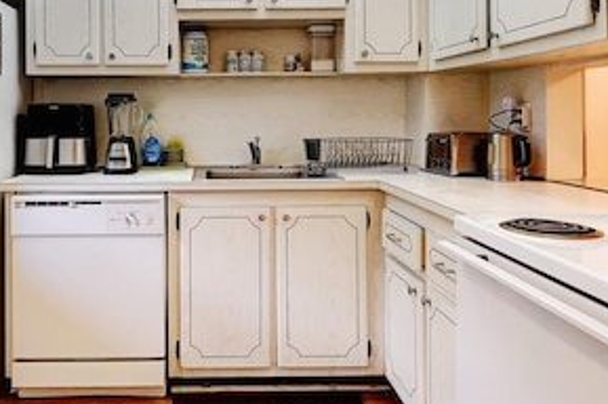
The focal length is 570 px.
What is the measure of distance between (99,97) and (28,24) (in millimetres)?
549

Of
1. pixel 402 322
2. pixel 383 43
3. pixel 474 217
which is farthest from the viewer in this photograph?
pixel 383 43

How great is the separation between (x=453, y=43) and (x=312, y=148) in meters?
0.90

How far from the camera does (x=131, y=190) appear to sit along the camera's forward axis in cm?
240

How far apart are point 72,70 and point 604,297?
2391 mm

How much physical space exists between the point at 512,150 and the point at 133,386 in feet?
6.21

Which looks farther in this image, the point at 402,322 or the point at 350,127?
the point at 350,127

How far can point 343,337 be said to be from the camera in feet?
8.65

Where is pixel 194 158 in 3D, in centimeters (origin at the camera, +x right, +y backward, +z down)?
(-60, -306, -24)

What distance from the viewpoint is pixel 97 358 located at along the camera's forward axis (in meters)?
2.45

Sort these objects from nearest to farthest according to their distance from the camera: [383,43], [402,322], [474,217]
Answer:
[474,217] < [402,322] < [383,43]

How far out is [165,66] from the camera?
8.79ft

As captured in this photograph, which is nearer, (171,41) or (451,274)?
(451,274)

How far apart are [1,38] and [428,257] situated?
1969mm

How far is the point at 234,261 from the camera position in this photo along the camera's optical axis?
2518 millimetres

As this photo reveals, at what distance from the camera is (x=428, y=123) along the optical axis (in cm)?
298

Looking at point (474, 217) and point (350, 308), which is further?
point (350, 308)

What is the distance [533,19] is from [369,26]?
1.00 meters

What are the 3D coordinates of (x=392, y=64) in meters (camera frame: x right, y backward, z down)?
(0.42, -2.84, -0.69)

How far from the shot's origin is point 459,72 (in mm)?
2984

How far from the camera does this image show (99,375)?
2460 mm

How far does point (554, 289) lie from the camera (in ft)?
3.80

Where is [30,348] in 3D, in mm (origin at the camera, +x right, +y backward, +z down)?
(-1166, -2396, 612)
